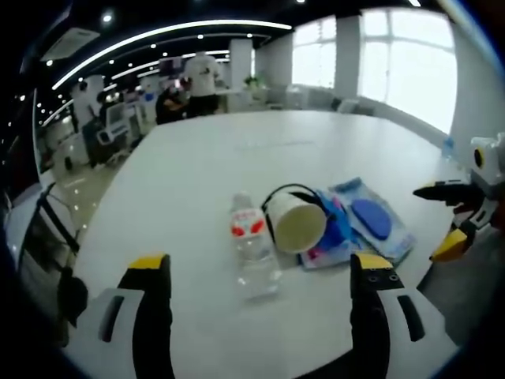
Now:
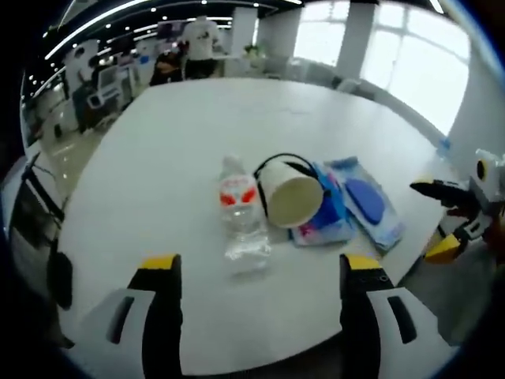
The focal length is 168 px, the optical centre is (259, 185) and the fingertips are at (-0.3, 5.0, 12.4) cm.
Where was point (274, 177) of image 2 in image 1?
[280, 207]
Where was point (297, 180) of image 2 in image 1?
[300, 208]
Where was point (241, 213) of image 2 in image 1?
[250, 243]
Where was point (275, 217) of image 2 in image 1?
[283, 244]
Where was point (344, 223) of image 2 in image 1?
[350, 243]
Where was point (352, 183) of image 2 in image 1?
[357, 204]
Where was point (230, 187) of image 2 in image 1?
[240, 220]
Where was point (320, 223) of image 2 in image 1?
[328, 245]
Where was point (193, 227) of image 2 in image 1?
[206, 258]
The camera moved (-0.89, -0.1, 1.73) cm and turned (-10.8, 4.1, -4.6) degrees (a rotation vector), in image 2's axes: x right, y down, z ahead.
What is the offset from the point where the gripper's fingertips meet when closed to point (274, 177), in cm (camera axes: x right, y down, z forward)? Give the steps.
Same point in image 1: (280, 207)
Lens distortion: small
With the camera's turn undone = (280, 207) rotated by (10.8, -4.1, 4.6) degrees = (267, 176)
Disparity in x = 267 − 274 = -7 px, too small to triangulate
Depth ≈ 19.5 cm
Right of the camera = (x − centre x) × depth ÷ focal length = (274 − 259) × 19.5 ÷ 168 = 1.7 cm
Down from the camera = (y − centre y) × depth ÷ focal length = (177 − 185) × 19.5 ÷ 168 = -0.9 cm
Offset = (right, down, depth) − fingertips = (1.7, -0.9, 19.5) − (-0.3, 5.0, 12.4) = (2.0, -5.9, 7.1) cm
Between the fingers? no
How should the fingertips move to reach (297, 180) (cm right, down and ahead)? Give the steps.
Same point in image 1: (300, 208)
Lens distortion: too large to triangulate
Depth ≈ 17.7 cm
Right of the camera = (x − centre x) × depth ÷ focal length = (297 − 259) × 17.7 ÷ 168 = 4.0 cm
Down from the camera = (y − centre y) × depth ÷ focal length = (180 − 185) × 17.7 ÷ 168 = -0.5 cm
Offset = (right, down, depth) − fingertips = (4.0, -0.5, 17.7) − (-0.3, 5.0, 12.4) = (4.3, -5.5, 5.3) cm
Between the fingers? no
